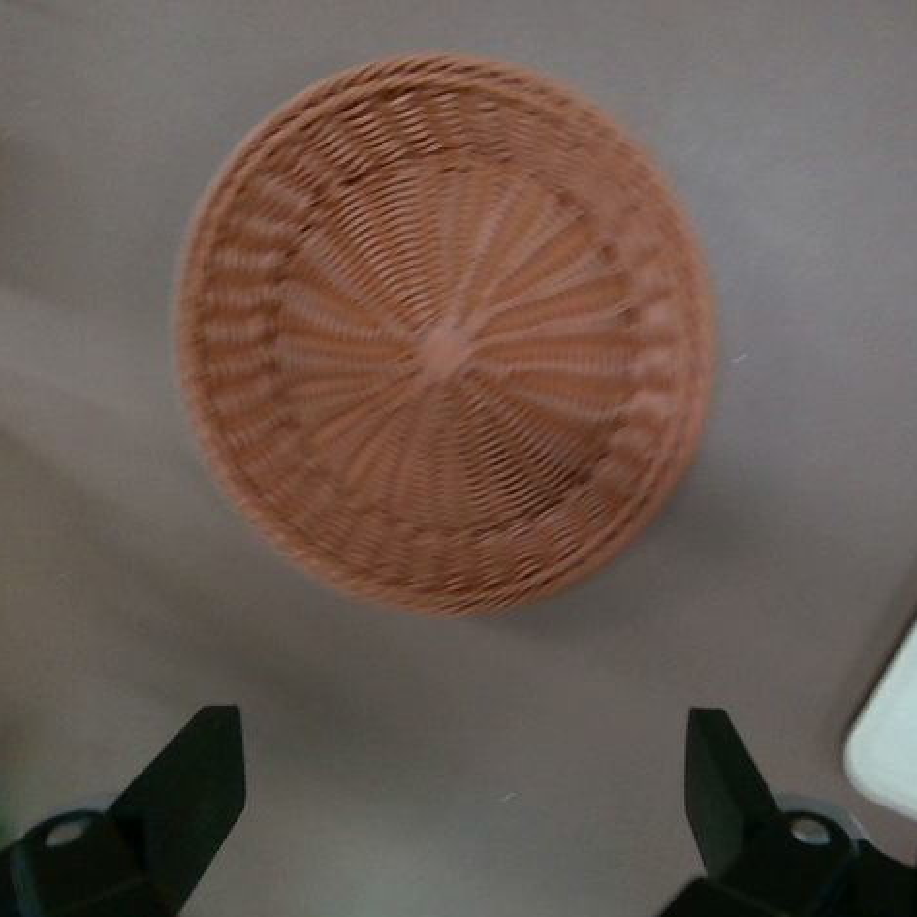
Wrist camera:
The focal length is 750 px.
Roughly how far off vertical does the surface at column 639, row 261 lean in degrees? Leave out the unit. 39
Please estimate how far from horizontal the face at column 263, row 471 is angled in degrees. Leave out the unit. 55
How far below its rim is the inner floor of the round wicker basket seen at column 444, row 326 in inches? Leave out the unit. 1.8
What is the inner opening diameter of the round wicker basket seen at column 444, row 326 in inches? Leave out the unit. 10.8
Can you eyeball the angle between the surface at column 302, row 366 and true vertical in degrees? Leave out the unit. 84
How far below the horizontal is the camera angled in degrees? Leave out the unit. 72
